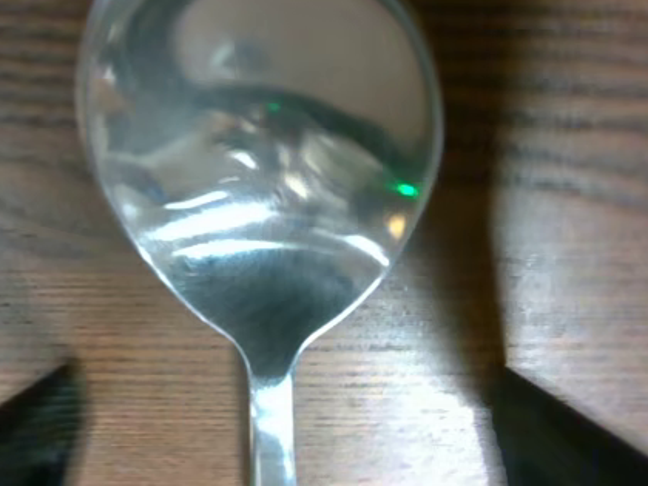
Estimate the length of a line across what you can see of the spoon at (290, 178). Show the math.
Real size ≈ 4.7 cm
Opposite edges: (142, 254), (439, 103)
Size in pixels = sqrt((439 - 142)^2 + (254 - 103)^2) = 333 px
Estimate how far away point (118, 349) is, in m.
0.09
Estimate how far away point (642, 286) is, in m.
0.08
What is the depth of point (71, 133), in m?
0.07
